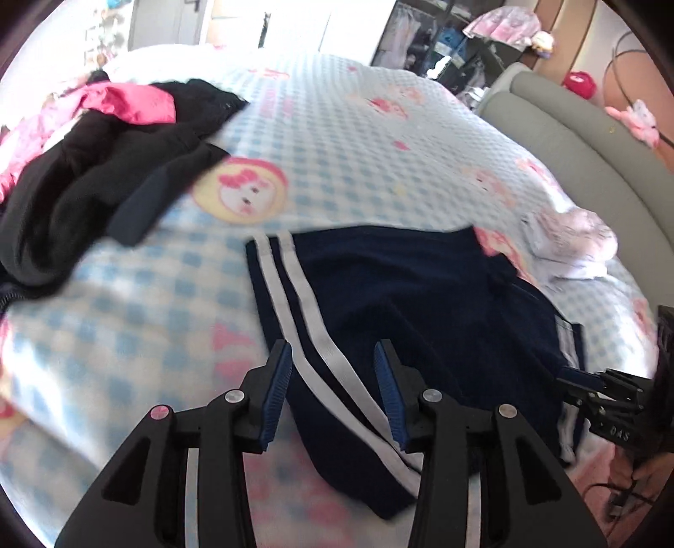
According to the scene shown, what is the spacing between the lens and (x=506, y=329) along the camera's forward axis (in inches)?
8.12

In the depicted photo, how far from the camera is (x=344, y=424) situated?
131 millimetres

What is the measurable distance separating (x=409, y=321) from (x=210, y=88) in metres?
0.54

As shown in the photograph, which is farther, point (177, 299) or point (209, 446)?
point (177, 299)

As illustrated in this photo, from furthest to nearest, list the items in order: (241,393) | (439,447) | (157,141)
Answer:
1. (157,141)
2. (241,393)
3. (439,447)

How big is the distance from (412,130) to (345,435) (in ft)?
2.17

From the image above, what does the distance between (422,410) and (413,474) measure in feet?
0.28

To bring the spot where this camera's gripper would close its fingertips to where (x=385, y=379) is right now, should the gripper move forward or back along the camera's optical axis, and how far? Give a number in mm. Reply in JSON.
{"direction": "back", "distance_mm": 33}

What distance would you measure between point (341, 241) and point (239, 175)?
143 mm

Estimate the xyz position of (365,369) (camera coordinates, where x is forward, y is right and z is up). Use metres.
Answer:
(0.154, 0.021, -0.056)

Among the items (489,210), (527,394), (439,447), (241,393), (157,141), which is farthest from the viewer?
(489,210)

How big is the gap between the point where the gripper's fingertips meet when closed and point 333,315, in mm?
45

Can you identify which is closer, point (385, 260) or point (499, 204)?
point (385, 260)

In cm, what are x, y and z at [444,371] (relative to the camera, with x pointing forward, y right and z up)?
(16.1, 7.9, -6.4)

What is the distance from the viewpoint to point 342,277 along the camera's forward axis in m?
0.20

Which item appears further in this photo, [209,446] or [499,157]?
[499,157]

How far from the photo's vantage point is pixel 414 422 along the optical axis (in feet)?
0.23

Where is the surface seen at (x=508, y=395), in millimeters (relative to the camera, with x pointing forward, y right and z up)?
(164, 148, -97)

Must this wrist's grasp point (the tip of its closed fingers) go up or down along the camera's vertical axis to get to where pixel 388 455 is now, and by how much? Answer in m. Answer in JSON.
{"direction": "down", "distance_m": 0.066}

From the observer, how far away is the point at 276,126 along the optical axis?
363mm

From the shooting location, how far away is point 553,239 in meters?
0.34

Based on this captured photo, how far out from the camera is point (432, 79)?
1509mm

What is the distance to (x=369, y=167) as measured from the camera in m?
0.35

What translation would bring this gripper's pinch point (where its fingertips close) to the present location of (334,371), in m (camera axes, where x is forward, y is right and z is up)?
(0.019, 0.002, -0.021)

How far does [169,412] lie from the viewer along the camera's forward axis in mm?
64

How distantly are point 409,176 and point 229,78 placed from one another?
0.53 m

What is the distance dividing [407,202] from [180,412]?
0.33m
